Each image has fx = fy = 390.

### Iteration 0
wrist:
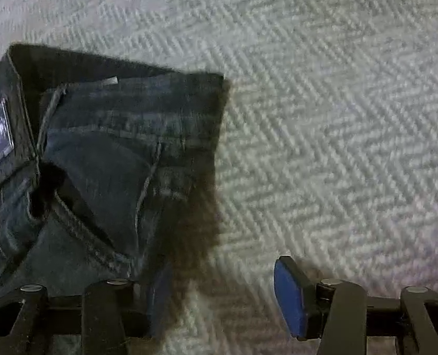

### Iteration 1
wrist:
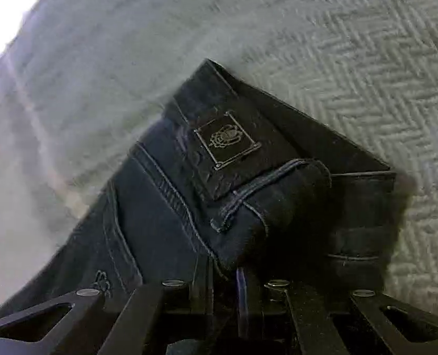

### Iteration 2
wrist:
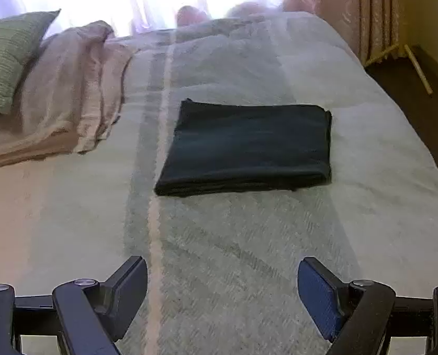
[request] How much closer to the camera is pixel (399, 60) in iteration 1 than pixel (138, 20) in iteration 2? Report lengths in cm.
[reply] 165.0 centimetres
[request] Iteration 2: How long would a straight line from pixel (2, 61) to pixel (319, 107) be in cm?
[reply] Around 80.1 centimetres
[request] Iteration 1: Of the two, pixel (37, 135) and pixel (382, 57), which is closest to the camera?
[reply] Pixel (382, 57)
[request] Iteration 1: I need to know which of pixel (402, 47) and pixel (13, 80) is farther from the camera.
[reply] Pixel (13, 80)
